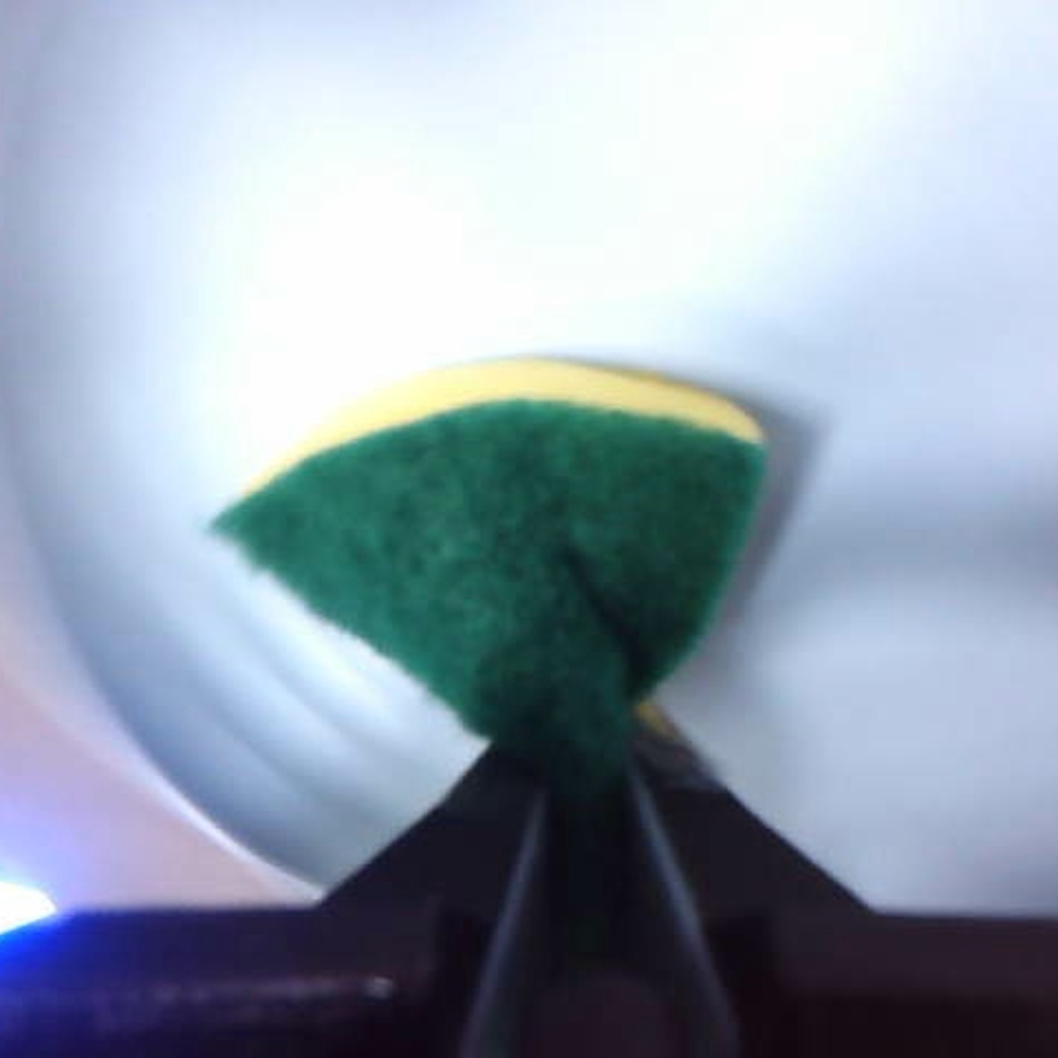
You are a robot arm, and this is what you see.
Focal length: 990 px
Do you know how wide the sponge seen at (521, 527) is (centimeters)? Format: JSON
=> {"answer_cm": 6.1}
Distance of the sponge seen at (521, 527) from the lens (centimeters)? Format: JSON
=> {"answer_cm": 13.4}
